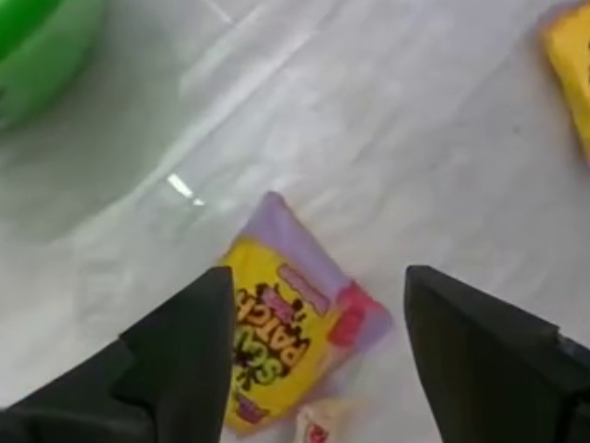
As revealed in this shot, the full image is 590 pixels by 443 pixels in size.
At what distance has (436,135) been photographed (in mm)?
240

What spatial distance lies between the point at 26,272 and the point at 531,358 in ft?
0.62

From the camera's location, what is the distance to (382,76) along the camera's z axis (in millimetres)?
236

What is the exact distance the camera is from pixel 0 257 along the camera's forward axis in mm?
205

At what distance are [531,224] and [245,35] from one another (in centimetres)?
14.8

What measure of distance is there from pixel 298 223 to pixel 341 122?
0.05 meters

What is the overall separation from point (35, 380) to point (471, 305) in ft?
0.59

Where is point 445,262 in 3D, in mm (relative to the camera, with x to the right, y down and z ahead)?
(63, 17, 239)

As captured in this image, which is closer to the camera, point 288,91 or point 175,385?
point 175,385

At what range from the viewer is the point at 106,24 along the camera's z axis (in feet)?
0.70

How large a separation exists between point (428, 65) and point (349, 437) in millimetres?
159

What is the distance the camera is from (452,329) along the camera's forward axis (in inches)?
3.38

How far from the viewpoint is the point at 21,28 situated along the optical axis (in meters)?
0.09

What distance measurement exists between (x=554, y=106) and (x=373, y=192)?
3.69 inches

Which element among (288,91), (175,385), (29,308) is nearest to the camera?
(175,385)

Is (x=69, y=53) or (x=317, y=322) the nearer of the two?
(x=69, y=53)

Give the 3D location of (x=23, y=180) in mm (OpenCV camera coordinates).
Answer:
(-105, -16, 207)

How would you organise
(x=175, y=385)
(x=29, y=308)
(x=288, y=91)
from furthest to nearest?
(x=288, y=91) > (x=29, y=308) > (x=175, y=385)

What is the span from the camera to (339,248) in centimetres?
23.0

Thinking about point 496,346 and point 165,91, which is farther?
point 165,91

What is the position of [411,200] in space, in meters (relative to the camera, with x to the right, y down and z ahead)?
(0.049, -0.009, 0.237)

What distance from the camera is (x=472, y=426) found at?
0.08 meters

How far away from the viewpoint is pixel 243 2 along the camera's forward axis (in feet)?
0.74
